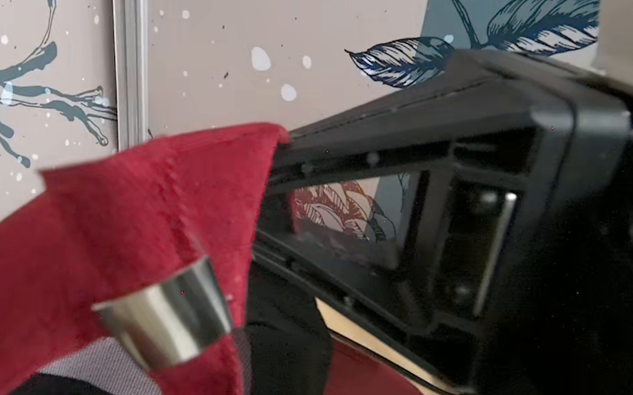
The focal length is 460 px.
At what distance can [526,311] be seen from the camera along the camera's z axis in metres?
0.115

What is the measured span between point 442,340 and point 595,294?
0.033 meters

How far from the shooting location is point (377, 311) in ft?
0.398

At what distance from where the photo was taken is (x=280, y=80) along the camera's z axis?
68.3 cm

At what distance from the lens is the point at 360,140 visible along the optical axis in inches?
4.29

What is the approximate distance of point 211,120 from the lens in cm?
74.5

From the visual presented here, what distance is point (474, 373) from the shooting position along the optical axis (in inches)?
4.77

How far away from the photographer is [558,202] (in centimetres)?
10.5

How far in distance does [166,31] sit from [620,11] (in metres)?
0.674

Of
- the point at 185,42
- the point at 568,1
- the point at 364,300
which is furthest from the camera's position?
the point at 185,42

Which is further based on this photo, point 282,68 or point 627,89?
point 282,68

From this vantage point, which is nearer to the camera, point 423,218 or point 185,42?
point 423,218

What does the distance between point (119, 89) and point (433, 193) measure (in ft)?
2.394

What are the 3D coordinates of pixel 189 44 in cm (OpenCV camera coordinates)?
(-19.9, -22.5, 69.4)

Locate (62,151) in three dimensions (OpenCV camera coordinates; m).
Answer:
(-0.410, -0.070, 0.675)

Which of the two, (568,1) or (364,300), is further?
(568,1)

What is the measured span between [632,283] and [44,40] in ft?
2.252

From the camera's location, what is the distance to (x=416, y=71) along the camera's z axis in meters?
0.633

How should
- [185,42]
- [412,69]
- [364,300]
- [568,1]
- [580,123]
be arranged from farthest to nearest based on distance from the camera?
1. [185,42]
2. [412,69]
3. [568,1]
4. [364,300]
5. [580,123]

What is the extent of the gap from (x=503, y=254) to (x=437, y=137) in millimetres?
26

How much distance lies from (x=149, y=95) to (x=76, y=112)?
131mm

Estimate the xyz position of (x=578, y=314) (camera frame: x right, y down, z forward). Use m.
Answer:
(0.047, 0.021, 0.107)

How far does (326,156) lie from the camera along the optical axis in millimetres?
112
